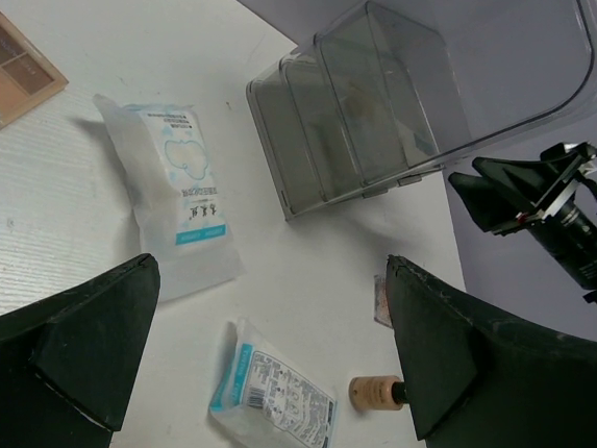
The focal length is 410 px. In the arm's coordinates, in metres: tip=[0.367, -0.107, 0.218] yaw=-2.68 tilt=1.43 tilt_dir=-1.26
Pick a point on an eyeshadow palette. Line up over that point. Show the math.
Eyeshadow palette: pixel (6, 78)
Where the gripper would land: (61, 339)
Error right in the image ≈ -0.086 m
Error up in the image ≈ 0.169 m
Image right, in the arm's axes = (cos(yaw), sin(yaw)) = (cos(-2.68), sin(-2.68)) = (-0.895, -0.445)
Image up, in the arm's axes = (-sin(yaw), cos(yaw)) = (0.445, -0.895)
Move = error right × image right + error up × image up = -0.086 × (-0.895, -0.445) + 0.169 × (0.445, -0.895) = (0.152, -0.113) m
New position = tip + move = (0.367, -0.107) + (0.152, -0.113) = (0.519, -0.220) m
Distance to move = √(0.152² + (-0.113)²) = 0.189 m
Lined up before the move (within 0.02 m)? 0.189 ≥ 0.02, so no
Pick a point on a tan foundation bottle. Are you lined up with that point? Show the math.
Tan foundation bottle: pixel (372, 392)
Where the gripper would land: (61, 339)
Error right in the image ≈ 0.320 m
Error up in the image ≈ -0.016 m
Image right, in the arm's axes = (cos(yaw), sin(yaw)) = (cos(-2.68), sin(-2.68)) = (-0.895, -0.445)
Image up, in the arm's axes = (-sin(yaw), cos(yaw)) = (0.445, -0.895)
Move = error right × image right + error up × image up = 0.320 × (-0.895, -0.445) + (-0.016) × (0.445, -0.895) = (-0.294, -0.128) m
New position = tip + move = (0.367, -0.107) + (-0.294, -0.128) = (0.073, -0.235) m
Distance to move = √((-0.294)² + (-0.128)²) = 0.321 m
Lined up (within 0.02 m)? 0.321 ≥ 0.02, so no
